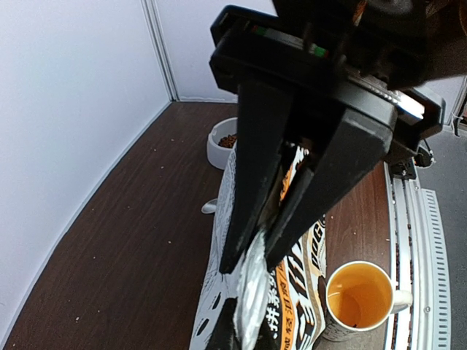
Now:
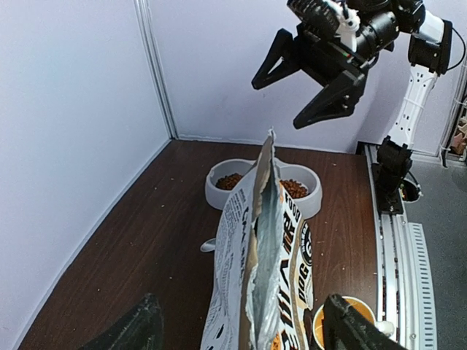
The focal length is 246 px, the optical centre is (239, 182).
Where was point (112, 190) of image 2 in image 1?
[110, 154]
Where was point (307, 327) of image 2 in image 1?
[322, 298]
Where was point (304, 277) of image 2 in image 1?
[318, 240]
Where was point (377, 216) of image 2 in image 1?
[389, 180]
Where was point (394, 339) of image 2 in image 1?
[408, 312]
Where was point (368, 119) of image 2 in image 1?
hidden
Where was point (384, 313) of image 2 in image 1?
[397, 283]
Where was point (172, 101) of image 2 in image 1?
[172, 62]
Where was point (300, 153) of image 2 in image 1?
hidden
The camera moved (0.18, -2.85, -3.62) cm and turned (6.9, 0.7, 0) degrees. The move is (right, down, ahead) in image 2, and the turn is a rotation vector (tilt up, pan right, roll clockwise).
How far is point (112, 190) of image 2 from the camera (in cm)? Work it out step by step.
Match in image 1: (110, 154)
Lens distortion: too large to triangulate
Depth by eye ≈ 69.2 cm
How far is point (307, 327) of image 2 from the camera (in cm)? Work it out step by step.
Match in image 1: (322, 298)
Lens distortion: too large to triangulate
Depth by eye ≈ 25.1 cm
